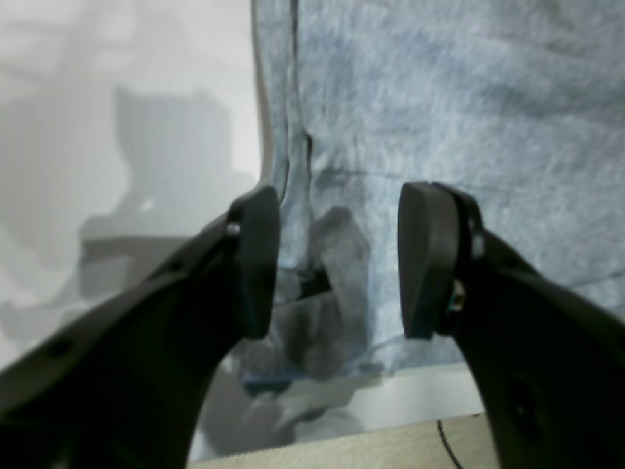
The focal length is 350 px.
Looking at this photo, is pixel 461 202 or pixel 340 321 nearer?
pixel 461 202

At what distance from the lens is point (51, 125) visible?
0.151m

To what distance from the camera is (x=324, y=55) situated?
157 millimetres

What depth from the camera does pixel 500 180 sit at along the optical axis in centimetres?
18.1

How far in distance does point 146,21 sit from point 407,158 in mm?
127

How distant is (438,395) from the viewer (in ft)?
0.607

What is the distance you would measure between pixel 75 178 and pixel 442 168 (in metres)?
0.164

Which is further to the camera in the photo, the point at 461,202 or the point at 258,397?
the point at 258,397

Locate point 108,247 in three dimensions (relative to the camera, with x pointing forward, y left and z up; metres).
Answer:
(0.158, 0.085, -0.006)

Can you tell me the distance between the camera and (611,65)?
0.188m

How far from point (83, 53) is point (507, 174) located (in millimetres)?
202

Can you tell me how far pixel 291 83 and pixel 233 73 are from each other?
25 mm

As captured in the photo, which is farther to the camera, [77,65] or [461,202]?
[77,65]

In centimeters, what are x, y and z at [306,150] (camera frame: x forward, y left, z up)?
(16.3, 0.2, 3.8)

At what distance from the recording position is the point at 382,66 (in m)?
0.162

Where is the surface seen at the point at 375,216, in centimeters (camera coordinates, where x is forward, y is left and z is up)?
(17.0, -3.1, 0.9)

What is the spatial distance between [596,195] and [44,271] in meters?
0.282

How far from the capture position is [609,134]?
0.192 m

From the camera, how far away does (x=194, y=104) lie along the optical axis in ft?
0.515

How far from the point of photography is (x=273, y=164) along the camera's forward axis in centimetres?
16.1

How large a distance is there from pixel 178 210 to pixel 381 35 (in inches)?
4.76
